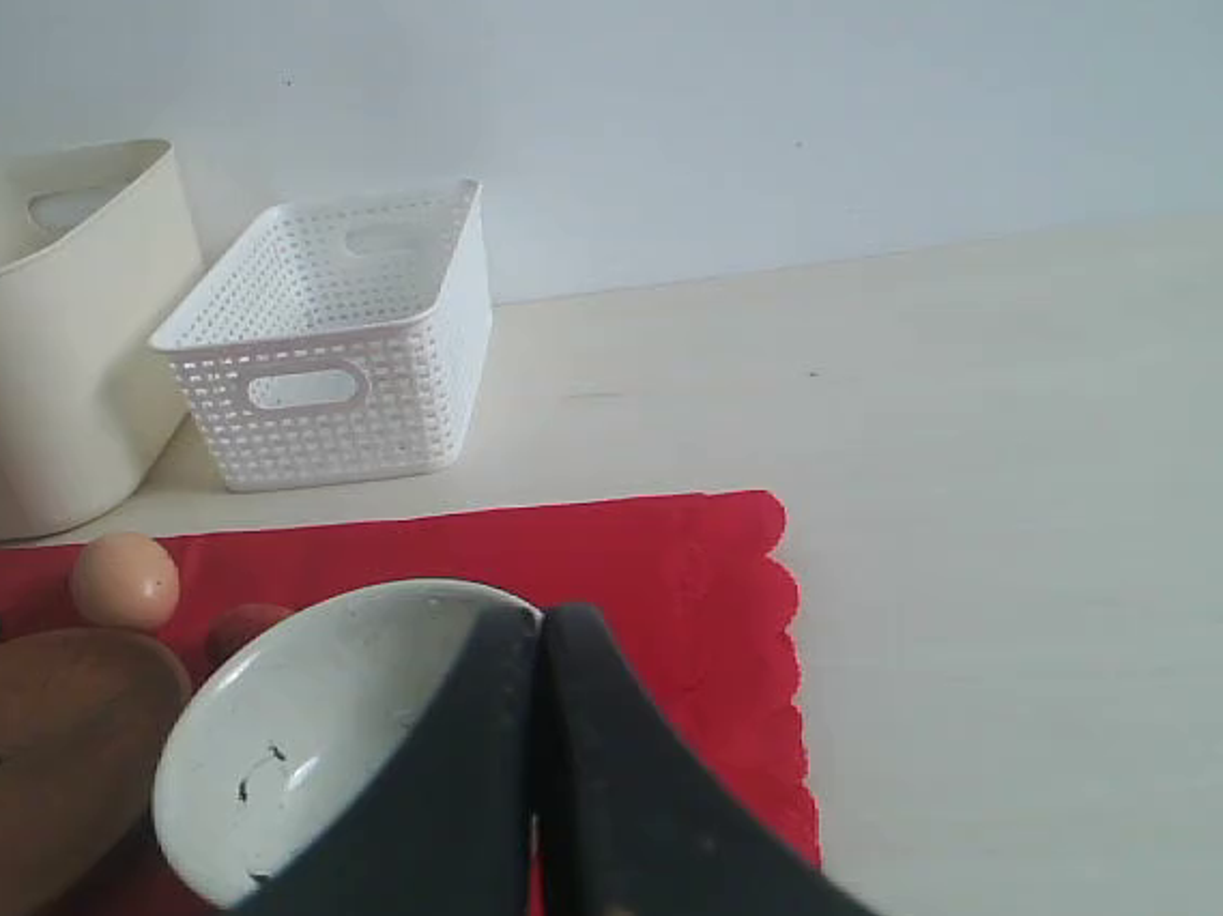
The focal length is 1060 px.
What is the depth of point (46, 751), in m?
0.392
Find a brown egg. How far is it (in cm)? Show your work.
Position in the image: (121, 581)
Edges: (124, 534), (124, 626)
Size in pixels = 626 - 534 = 92 px
Real size ≈ 4.1 cm
Depth = focal length × real size / size in pixels = 1060 × 4.1 / 92 = 47.2 cm
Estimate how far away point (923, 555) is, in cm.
42.1
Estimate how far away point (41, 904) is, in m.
0.325
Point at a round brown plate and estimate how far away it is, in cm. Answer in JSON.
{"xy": [3, 773], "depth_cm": 38.5}
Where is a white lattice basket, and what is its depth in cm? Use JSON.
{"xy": [327, 349], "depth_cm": 49.9}
